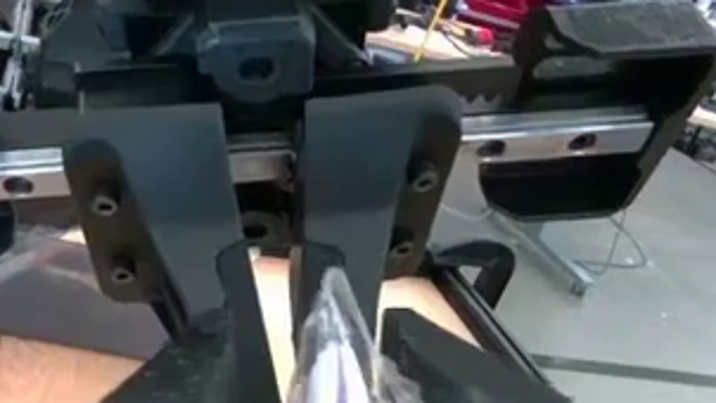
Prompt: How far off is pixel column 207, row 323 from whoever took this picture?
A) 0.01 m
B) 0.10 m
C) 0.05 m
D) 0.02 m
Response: B)

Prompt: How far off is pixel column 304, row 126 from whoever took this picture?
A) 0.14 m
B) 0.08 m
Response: A)

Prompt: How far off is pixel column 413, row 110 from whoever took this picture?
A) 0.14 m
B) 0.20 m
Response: A)

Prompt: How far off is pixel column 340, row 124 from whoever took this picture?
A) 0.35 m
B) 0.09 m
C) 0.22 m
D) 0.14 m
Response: D)

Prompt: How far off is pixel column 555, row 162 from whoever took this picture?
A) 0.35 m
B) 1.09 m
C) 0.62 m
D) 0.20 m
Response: D)

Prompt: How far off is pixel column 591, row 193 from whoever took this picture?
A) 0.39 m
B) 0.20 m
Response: B)

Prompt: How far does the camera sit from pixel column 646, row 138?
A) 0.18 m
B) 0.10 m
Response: A)

